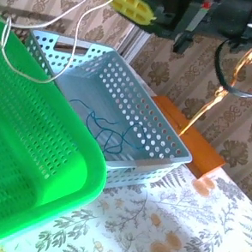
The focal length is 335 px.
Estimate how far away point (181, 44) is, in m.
0.30
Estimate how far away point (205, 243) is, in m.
0.54
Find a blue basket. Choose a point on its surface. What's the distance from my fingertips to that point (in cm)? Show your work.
Where the fingertips would meet: at (88, 222), depth: about 9.4 cm
Blue basket: at (148, 108), depth: about 61.7 cm
Ahead = object depth - fingertip depth = 61.7 - 9.4 = 52.3 cm
Right of the fingertips: about 12.2 cm
Down from the fingertips: about -1.9 cm
Distance = sqrt(ahead^2 + right^2 + down^2) = sqrt(52.3^2 + 12.2^2 + (-1.9)^2) = 53.7 cm
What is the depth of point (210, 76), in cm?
82.5
